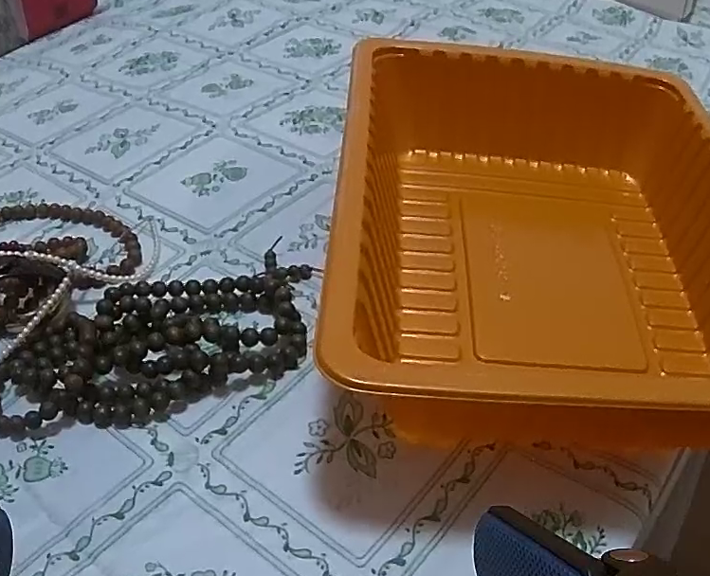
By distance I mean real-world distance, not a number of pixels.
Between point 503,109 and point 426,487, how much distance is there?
0.245 meters

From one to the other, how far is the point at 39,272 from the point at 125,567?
0.147 m

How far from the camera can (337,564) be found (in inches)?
8.95

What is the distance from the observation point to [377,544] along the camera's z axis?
235 millimetres

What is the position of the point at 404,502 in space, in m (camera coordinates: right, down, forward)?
(0.019, 0.077, 0.249)

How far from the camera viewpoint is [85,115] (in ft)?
1.527

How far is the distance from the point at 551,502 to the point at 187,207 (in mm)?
243

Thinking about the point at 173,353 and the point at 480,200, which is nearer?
the point at 173,353

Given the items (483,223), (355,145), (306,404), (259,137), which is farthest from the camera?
(259,137)

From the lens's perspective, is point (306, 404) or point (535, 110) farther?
point (535, 110)

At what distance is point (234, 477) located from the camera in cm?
25.0

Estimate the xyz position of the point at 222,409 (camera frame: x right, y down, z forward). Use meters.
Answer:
(-0.052, 0.048, 0.273)

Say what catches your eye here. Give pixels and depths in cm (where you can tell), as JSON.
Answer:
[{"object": "empty orange tray", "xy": [588, 388], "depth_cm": 21.4}, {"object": "outer dark bead strand", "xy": [152, 351]}]

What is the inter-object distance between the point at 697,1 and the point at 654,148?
54.3 centimetres

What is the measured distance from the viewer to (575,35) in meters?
0.611

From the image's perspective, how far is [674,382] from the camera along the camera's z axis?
8.52 inches

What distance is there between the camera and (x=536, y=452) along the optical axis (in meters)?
0.268

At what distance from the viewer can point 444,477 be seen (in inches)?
10.17
